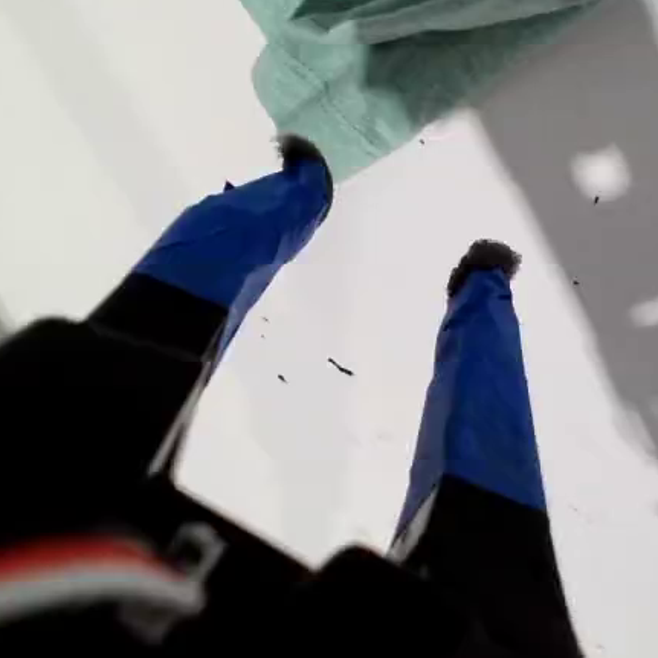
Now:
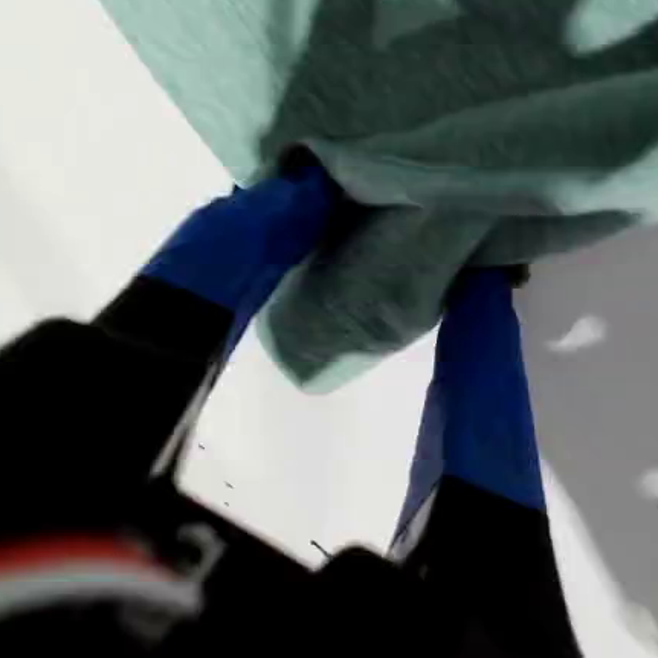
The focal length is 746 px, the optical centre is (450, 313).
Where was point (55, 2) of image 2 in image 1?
out of view
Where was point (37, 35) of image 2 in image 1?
out of view
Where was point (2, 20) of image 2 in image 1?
out of view
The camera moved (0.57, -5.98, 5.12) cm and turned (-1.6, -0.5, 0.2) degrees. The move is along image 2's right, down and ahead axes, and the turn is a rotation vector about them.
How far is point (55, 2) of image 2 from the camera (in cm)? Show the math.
Same point in image 1: out of view, so can't triangulate
Depth by eye: about 17.7 cm
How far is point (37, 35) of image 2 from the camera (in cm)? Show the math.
Same point in image 1: out of view, so can't triangulate
Depth by eye: about 18.3 cm
